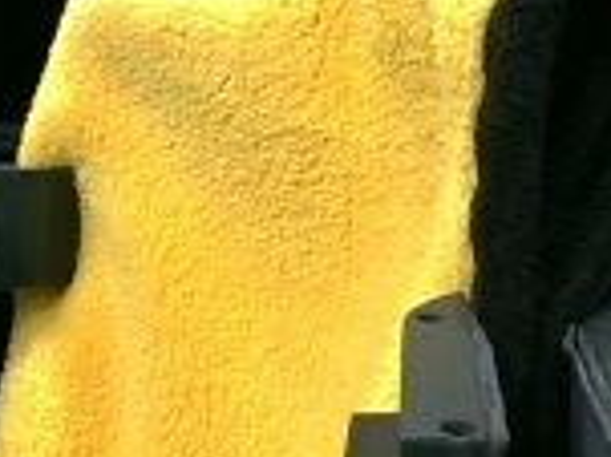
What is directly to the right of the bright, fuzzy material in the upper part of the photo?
A dark, black fabric-like surface
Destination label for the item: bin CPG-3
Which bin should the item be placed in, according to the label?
Bin CPG-3
Let me know the depth of point column 515, row 264. Measure in centimetres. Answer in a sentence.
Its depth is about 9.5 cm.
Point column 378, row 357 is how far from the camera (centimetres)? Tell me briefly.
Depth: 13.0 cm.
Need to know if the cloth at column 252, row 232 is further from the camera than point column 422, row 357.
Yes.
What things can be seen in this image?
Yellow fuzzy fabric, dark fabric-like material, and several dark grey or black hard parts.
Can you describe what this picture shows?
A close-up of fuzzy yellow fabric beside dark material, with dark gripper-like parts at the left edge and lower right.
